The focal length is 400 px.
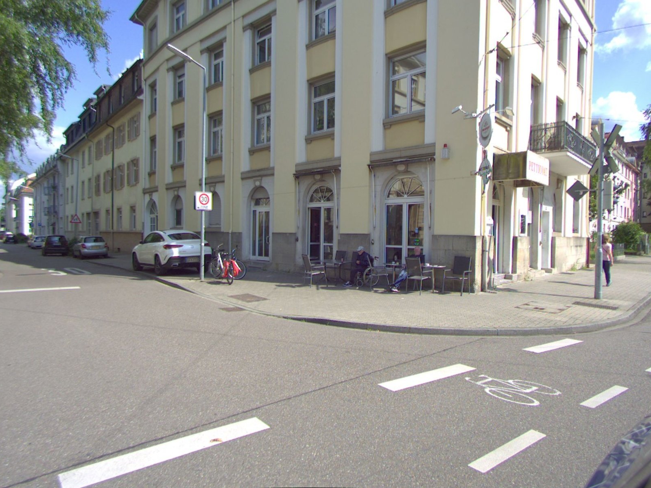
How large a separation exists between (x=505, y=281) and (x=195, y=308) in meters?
9.42

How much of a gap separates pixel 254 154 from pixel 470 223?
10327mm

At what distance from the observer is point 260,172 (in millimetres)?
17433

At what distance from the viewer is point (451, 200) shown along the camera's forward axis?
38.9 ft

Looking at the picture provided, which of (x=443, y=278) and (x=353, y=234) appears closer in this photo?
(x=443, y=278)

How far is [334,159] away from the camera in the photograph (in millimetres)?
14691

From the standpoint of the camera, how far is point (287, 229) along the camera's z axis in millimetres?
16358

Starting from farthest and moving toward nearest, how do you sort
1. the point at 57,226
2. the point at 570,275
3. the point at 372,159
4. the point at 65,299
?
1. the point at 57,226
2. the point at 570,275
3. the point at 372,159
4. the point at 65,299

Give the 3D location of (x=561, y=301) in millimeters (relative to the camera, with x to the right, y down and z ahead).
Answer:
(5747, 1347, 10101)

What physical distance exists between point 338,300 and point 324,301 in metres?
0.36

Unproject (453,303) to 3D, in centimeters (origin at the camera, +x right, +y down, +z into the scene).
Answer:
(297, 133, 950)

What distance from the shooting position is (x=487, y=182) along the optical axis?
454 inches

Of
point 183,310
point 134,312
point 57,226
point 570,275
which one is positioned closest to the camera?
point 134,312

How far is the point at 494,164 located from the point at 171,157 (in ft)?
58.1

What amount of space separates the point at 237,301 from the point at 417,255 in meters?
5.52

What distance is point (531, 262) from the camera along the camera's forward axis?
1515 cm

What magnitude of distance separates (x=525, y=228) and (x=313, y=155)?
313 inches

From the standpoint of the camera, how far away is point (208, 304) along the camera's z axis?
31.5 feet

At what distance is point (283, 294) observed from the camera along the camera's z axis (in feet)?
36.6

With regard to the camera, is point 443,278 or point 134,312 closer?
point 134,312

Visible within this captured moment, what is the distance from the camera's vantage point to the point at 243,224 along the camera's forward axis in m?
18.4

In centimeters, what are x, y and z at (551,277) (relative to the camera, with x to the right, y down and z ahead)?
(808, 115, 1481)

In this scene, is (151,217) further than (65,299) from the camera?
Yes
